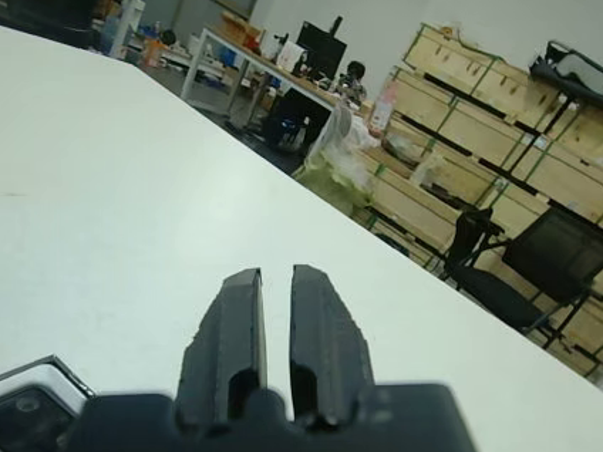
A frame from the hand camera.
**Question:** Range to point [474, 221]? Use feet. Digits only.
**Answer:** 7.3

**Question:** How far does point [552, 270] lie from the point of view of this shot? Use feet. Digits only.
**Answer:** 7.2

**Question:** depth check: point [329, 273] vs point [86, 311], which is farther
**Answer:** point [329, 273]

**Question:** What distance separates point [414, 225] from the camera? Use feet. Digits only.
**Answer:** 8.9

**Question:** More than 20 feet between the camera and point [404, 80]? Write 1 for yes and 0 for no.
**Answer:** 0

